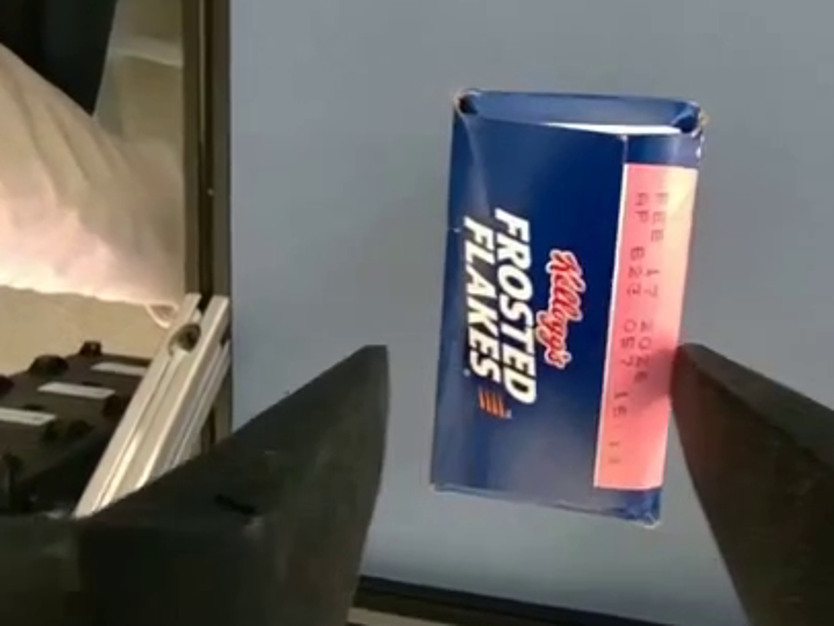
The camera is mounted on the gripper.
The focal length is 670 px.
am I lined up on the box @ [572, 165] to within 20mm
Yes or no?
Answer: No
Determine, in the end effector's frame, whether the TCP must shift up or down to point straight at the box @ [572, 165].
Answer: up
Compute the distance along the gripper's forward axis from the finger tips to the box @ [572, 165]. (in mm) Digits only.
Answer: 10
